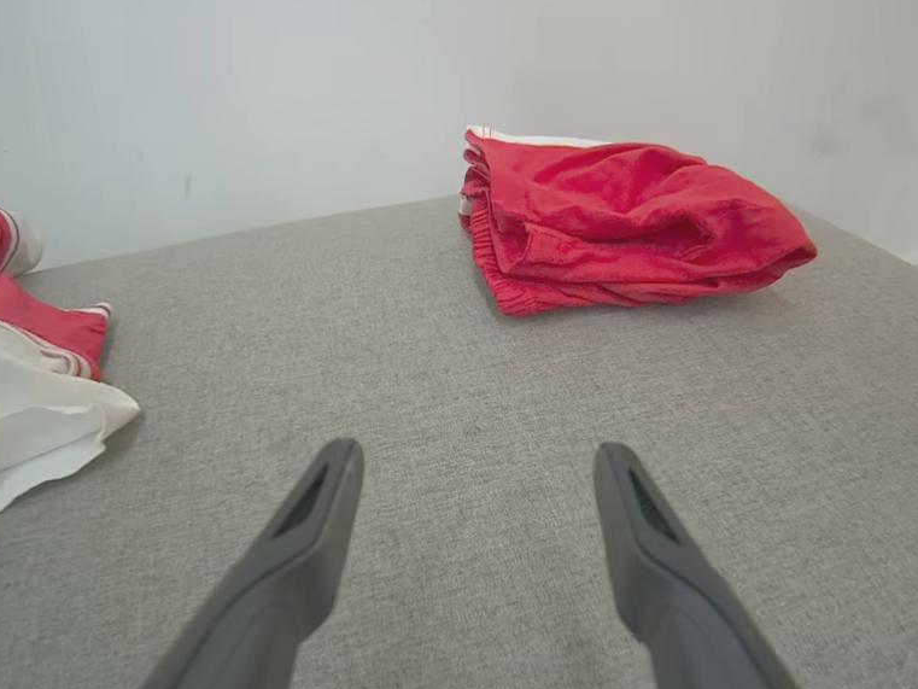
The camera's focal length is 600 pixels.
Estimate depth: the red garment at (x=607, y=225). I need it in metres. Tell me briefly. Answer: From the viewpoint of this photo, the red garment at (x=607, y=225) is 0.264 m away.
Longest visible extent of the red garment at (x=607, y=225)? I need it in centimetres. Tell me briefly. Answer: In real life, the red garment at (x=607, y=225) is about 16.2 cm long.
